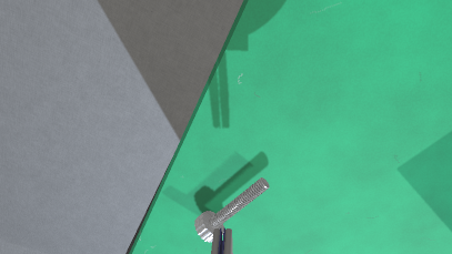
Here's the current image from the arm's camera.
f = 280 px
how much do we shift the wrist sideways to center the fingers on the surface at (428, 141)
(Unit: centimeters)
11.5 centimeters right to line up with the surface at (428, 141).
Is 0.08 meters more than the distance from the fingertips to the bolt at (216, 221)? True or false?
true
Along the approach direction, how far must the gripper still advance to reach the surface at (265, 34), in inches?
The surface at (265, 34): 1.9 inches.
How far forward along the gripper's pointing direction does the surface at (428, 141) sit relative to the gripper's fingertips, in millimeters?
Still 44 millimeters.
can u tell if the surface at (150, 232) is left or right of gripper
Going by the photo, left.
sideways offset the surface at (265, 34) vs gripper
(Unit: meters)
Approximately 0.021 meters right.
